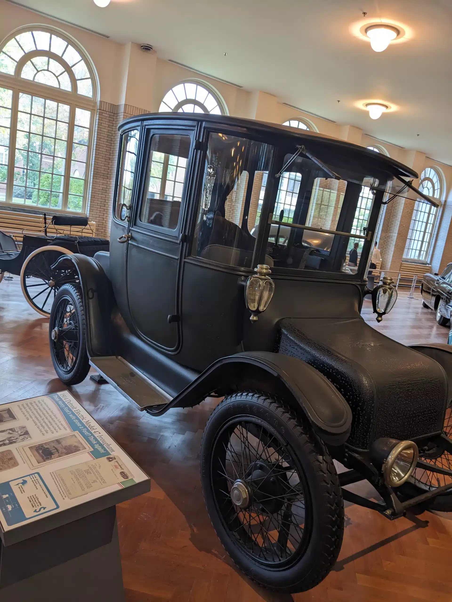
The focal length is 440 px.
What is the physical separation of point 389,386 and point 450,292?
8.71 meters

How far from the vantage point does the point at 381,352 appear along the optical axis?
6.79ft

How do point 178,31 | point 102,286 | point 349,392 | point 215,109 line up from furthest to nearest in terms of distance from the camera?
point 215,109 > point 178,31 > point 102,286 > point 349,392

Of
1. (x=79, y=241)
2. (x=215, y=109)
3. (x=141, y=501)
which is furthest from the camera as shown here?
(x=215, y=109)

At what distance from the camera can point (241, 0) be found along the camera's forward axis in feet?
24.0

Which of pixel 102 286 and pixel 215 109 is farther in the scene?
pixel 215 109

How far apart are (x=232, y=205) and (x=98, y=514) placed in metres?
1.57

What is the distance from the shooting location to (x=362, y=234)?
256 cm

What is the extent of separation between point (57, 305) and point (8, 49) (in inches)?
316

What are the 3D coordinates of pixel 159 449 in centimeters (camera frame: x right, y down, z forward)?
(-42, 93, 277)

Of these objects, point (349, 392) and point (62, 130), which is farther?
point (62, 130)

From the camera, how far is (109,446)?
1527 mm

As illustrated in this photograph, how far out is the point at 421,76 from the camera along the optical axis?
30.9ft

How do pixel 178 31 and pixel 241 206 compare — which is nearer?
pixel 241 206

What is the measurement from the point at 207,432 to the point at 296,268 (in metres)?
0.97

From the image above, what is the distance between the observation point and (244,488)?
1831 millimetres

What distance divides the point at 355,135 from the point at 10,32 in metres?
10.7

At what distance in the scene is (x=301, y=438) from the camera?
1646mm

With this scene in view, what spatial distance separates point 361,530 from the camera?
229 centimetres

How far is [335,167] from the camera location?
2.28 m

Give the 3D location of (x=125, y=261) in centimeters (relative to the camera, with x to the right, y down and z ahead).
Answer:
(-69, -27, 301)

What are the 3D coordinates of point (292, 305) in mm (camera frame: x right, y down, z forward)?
(349, 22, 2314)

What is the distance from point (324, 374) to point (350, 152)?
109 centimetres
